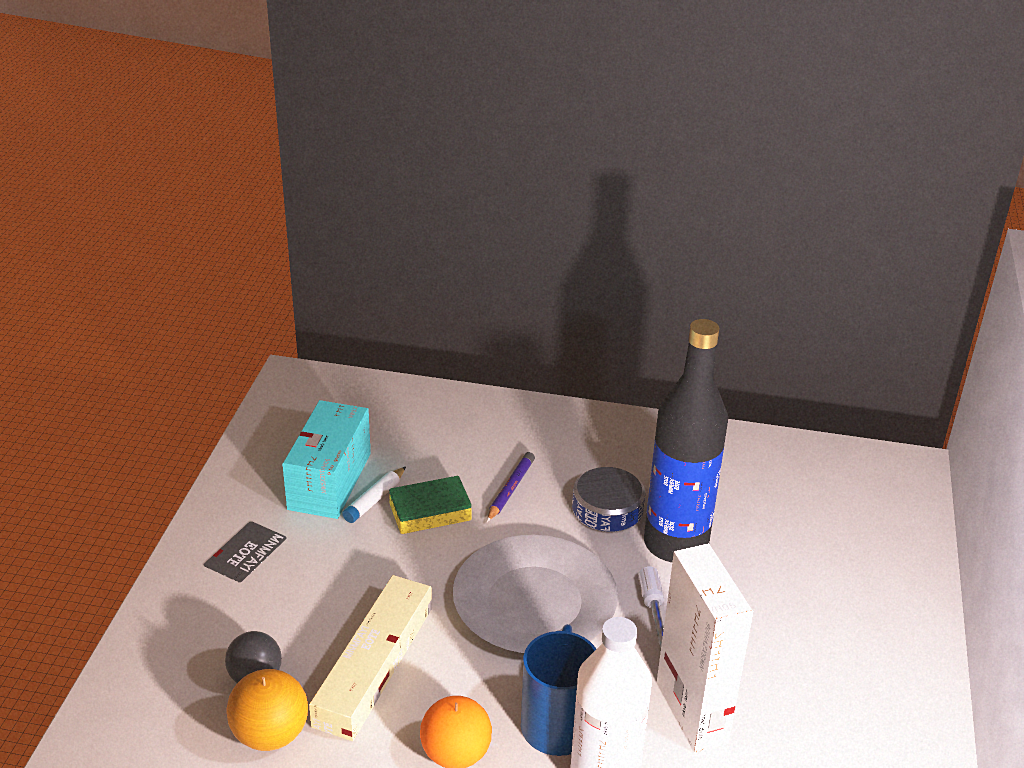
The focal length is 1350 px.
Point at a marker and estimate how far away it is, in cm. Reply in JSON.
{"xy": [372, 495], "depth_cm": 160.1}
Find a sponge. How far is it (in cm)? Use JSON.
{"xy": [430, 504], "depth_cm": 157.7}
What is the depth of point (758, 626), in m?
1.471
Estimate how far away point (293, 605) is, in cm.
147.9
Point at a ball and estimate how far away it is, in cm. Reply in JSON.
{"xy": [252, 654], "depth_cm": 135.3}
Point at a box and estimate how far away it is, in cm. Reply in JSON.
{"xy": [327, 459], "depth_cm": 156.6}
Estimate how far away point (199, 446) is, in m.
2.702
